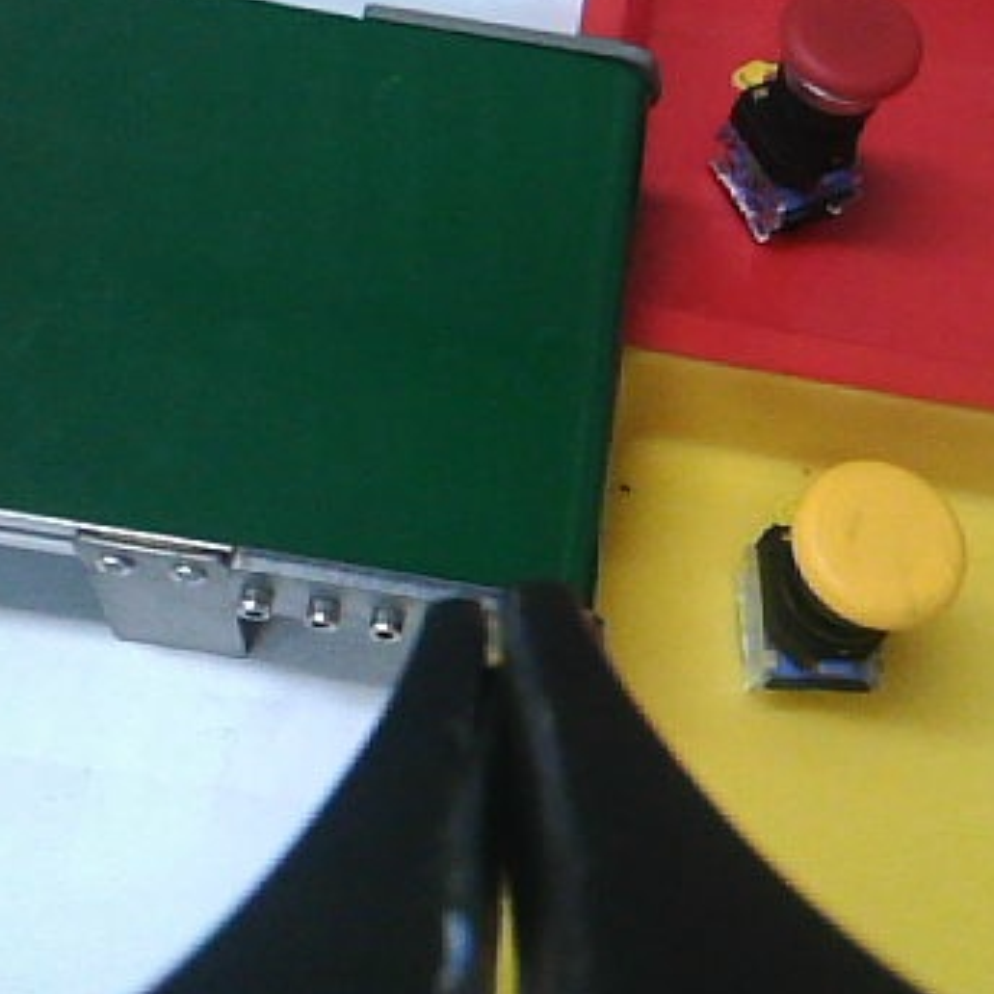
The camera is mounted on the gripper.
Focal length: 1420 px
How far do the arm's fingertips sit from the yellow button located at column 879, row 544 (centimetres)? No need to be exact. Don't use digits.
twenty-one centimetres
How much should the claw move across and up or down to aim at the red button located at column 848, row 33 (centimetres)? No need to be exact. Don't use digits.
right: nine centimetres / up: one centimetre
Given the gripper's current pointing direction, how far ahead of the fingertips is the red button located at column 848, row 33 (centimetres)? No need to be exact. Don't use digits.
twenty-eight centimetres
